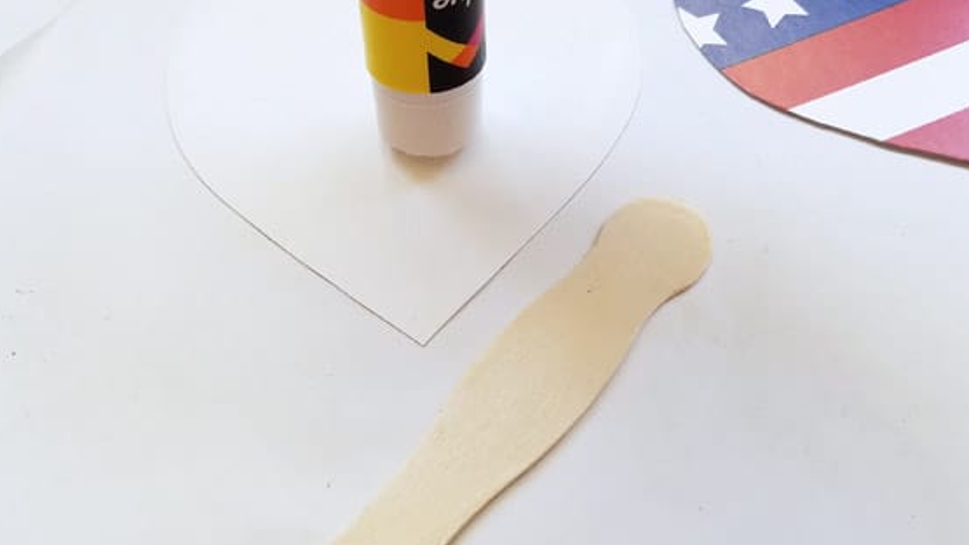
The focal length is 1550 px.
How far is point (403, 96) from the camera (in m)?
0.371
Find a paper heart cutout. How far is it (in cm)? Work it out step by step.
Location: (335, 157)
Edge pixels: (171, 126), (621, 133)
Apparent size = √((621 − 171)² + (133 − 126)²) = 450 px
Actual size ≈ 11.5 cm
Distance from the camera = focal length × actual size / apparent size = 1550 × 11.5 / 450 = 39.6 cm
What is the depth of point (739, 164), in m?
0.397
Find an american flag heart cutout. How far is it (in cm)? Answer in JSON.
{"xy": [928, 16], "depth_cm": 42.9}
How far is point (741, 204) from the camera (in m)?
0.390
